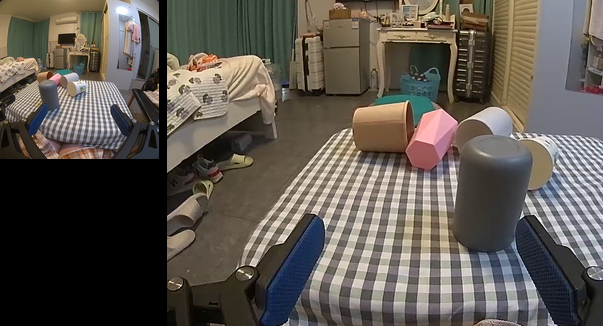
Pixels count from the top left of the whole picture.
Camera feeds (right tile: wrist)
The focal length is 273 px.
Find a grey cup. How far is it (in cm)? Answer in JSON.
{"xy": [491, 192], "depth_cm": 22.7}
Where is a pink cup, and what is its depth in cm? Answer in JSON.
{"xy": [432, 140], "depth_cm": 38.7}
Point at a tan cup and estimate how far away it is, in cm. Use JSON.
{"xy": [382, 127], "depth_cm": 41.0}
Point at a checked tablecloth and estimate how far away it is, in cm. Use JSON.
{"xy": [385, 240], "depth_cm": 26.6}
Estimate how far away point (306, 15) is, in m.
2.784
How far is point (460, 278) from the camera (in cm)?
21.7
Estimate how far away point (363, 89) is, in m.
2.841
